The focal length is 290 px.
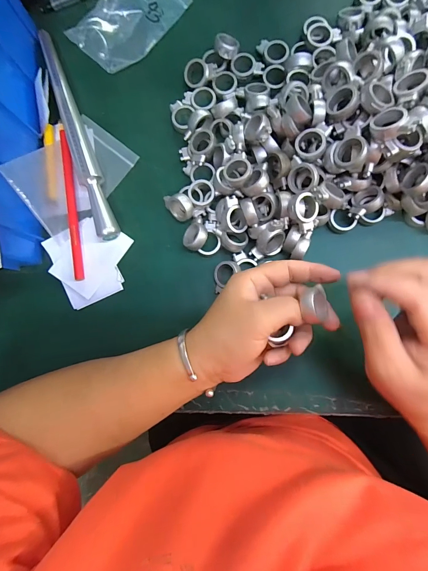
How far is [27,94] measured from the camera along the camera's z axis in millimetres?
291

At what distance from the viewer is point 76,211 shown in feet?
0.969

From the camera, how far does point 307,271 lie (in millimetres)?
231

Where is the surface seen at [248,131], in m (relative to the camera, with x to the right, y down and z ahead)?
(0.033, -0.148, 0.278)

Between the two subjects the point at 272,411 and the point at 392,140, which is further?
the point at 272,411

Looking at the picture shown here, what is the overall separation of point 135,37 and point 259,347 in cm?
34.0

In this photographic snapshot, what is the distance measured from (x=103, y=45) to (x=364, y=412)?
0.448 metres

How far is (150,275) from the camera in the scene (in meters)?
0.297

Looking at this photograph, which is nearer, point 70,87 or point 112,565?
point 112,565

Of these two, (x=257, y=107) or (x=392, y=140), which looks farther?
(x=257, y=107)

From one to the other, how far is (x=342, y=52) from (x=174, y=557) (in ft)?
1.242

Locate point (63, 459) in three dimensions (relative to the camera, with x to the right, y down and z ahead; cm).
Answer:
(-11.0, 12.7, 21.2)

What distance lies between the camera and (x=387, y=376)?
0.189m

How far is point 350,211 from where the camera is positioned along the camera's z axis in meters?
0.273

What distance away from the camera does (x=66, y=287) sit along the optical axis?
0.289 m

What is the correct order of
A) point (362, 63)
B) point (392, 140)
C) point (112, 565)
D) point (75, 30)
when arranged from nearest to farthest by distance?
1. point (112, 565)
2. point (392, 140)
3. point (362, 63)
4. point (75, 30)

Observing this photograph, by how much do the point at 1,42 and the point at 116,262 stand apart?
214mm

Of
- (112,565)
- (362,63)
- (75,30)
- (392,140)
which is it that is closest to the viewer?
(112,565)

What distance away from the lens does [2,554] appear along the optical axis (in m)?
0.135

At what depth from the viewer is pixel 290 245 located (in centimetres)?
26.7

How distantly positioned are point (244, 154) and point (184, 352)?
0.186m

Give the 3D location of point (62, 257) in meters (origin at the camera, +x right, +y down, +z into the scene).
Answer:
(-0.152, -0.029, 0.291)

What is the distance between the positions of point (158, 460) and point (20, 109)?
1.104 feet
